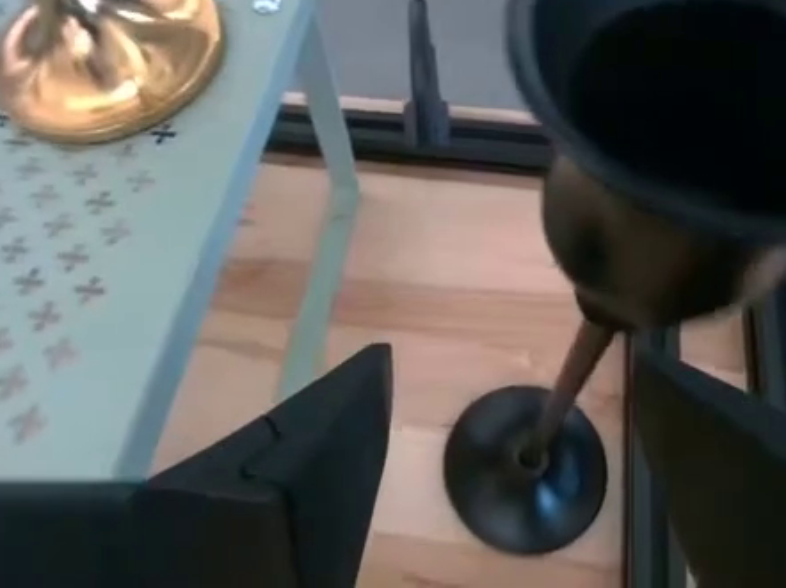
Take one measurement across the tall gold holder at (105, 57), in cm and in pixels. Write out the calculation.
Real size: about 5.8 cm
Edge pixels: (0, 35), (213, 72)
Apparent size = sqrt((213 - 0)^2 + (72 - 35)^2) = 216 px
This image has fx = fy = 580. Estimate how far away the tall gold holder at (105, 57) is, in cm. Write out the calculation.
Depth = focal length * real size / apparent size = 580 * 5.8 / 216 = 15.6 cm
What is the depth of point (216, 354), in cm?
26.6
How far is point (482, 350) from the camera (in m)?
0.263
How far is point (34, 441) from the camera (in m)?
0.122
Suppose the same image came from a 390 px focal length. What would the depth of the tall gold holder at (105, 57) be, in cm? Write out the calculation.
Depth = focal length * real size / apparent size = 390 * 5.8 / 216 = 10.5 cm
